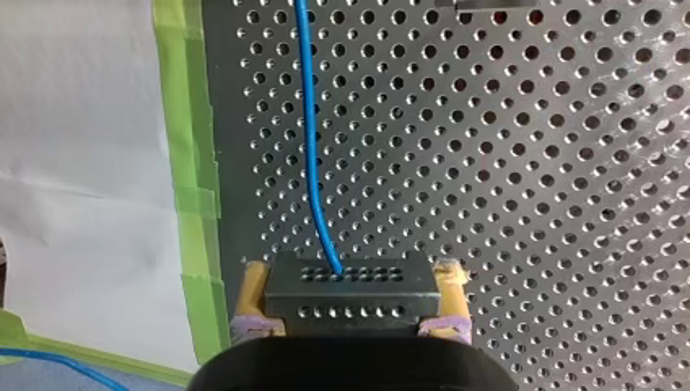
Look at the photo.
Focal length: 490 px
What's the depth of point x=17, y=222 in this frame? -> 47.1 cm.
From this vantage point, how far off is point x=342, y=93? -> 33.4 cm.
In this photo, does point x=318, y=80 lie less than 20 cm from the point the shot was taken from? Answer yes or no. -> No.
